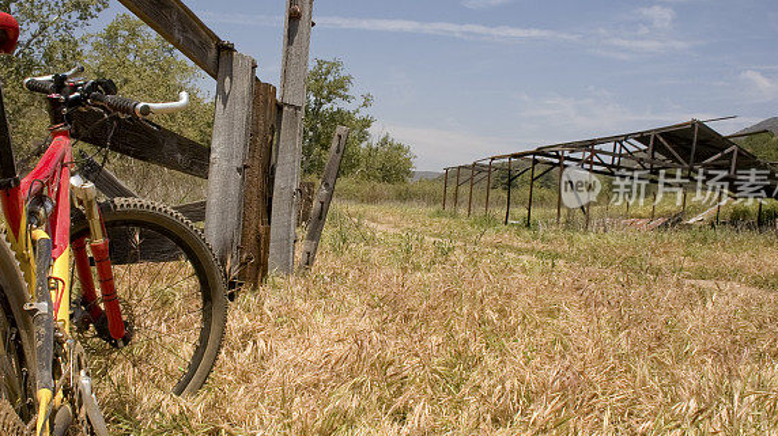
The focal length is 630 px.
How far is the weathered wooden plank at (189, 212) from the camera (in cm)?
407.4
